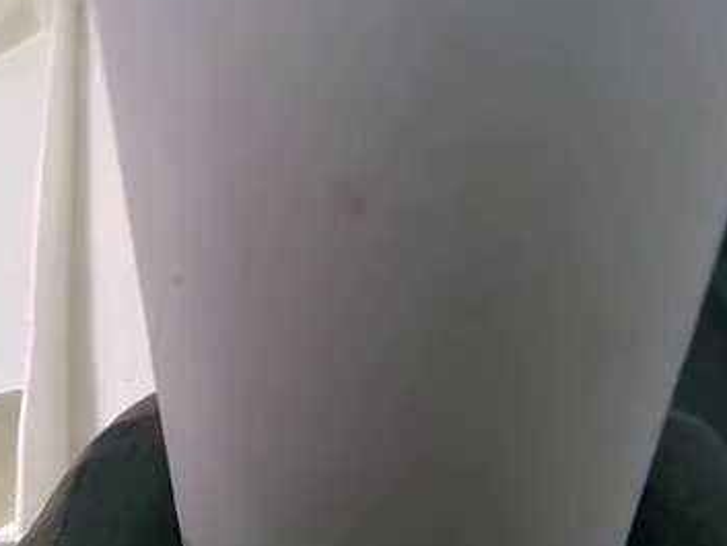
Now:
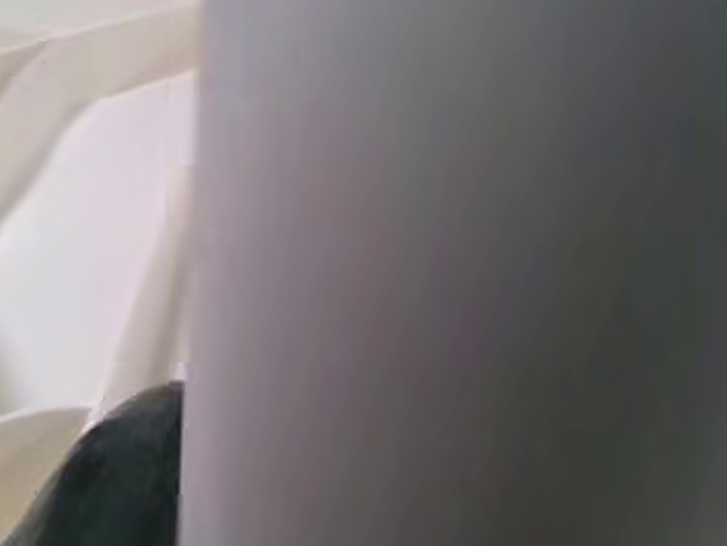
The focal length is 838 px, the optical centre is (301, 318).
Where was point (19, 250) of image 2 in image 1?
out of view
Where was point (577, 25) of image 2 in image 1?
out of view
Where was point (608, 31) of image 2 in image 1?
out of view
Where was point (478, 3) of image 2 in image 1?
out of view
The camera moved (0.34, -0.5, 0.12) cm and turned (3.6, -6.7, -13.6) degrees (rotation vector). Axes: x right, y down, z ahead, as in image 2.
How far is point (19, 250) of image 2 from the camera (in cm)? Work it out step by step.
In image 1: out of view, so can't triangulate
Estimated depth ≈ 23.9 cm
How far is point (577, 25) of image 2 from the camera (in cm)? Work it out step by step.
In image 1: out of view, so can't triangulate
Estimated depth ≈ 4.9 cm
